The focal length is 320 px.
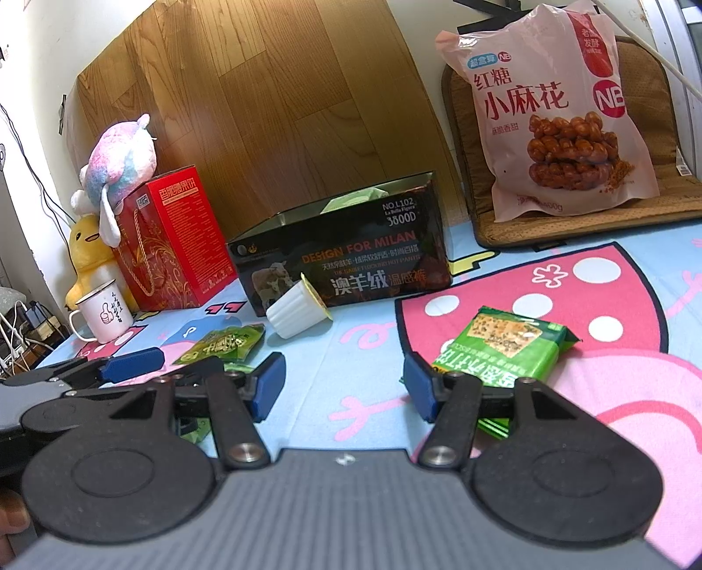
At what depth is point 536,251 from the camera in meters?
0.254

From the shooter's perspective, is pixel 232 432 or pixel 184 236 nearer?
pixel 232 432

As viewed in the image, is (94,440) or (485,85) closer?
(94,440)

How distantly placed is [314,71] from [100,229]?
39.9 cm

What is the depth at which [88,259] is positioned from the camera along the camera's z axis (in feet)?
1.525

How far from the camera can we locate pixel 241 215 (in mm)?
515

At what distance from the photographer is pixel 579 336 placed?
0.149 m

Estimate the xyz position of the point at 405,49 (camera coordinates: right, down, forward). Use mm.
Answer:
(77, -281, 318)

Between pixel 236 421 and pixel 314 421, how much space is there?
0.117 meters

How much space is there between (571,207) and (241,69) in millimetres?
463

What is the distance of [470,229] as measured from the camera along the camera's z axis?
1.232ft

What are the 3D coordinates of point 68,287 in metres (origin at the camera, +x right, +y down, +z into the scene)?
(-0.737, 0.018, 0.648)

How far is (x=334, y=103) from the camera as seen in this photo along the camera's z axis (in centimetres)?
38.0

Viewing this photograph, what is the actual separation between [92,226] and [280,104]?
1.358ft

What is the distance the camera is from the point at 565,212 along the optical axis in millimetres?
283

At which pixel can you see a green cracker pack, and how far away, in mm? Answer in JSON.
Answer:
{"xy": [503, 346], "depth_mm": 145}

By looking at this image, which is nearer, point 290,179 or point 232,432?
point 232,432

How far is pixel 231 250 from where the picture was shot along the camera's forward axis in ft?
1.014
